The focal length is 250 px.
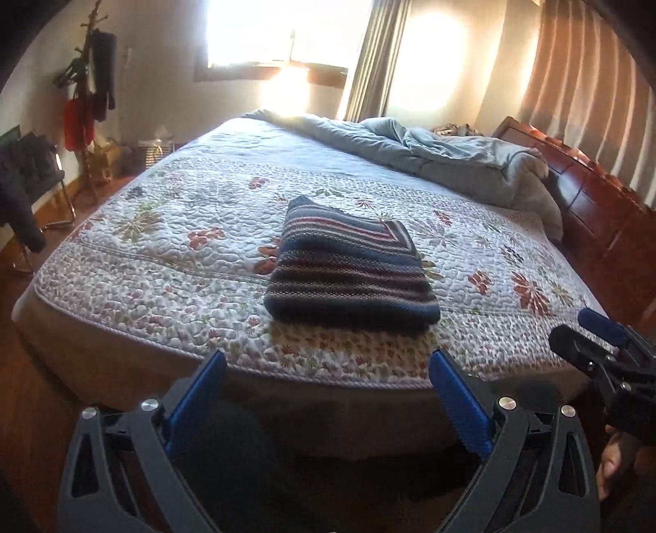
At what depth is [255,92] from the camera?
1682 mm

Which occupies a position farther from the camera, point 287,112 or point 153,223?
point 287,112

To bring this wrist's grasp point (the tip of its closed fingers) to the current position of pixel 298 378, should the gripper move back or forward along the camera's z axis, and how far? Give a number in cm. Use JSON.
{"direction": "forward", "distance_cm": 16.3}

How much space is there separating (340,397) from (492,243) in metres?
0.704

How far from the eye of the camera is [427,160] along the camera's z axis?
3.419 ft

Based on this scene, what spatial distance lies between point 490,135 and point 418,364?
7.515 ft

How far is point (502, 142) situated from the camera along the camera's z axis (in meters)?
1.054

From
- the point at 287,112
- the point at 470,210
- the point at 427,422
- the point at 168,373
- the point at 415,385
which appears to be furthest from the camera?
the point at 287,112

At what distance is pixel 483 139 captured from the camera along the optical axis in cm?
107.2

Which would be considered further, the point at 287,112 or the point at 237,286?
the point at 287,112

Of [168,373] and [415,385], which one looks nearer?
[168,373]

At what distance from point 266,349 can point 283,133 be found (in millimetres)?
1359

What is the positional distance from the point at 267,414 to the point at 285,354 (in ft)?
0.325

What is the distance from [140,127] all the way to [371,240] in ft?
9.050

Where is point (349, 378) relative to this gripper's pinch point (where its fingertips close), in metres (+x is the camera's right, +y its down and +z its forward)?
(0.029, 0.096, 0.178)

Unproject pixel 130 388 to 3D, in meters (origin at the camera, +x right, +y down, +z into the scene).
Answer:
(-0.306, 0.172, 0.272)

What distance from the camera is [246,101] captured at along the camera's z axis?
1726mm

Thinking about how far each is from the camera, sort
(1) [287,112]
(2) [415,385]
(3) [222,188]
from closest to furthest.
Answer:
(2) [415,385] < (3) [222,188] < (1) [287,112]

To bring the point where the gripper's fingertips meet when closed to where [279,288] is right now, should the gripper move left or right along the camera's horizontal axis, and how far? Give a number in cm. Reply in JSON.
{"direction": "left", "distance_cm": 6.5}

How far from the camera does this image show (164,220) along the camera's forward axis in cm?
45.4

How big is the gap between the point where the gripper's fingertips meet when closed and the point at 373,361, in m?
0.224

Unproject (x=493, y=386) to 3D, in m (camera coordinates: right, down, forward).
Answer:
(0.288, 0.188, 0.336)

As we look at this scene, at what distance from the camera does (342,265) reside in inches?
14.46

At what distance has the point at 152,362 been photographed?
0.867ft

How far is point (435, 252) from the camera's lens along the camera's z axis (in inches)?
22.48

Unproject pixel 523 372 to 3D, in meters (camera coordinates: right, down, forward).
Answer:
(0.375, 0.182, 0.346)

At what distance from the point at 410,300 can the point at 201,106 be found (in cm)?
245.6
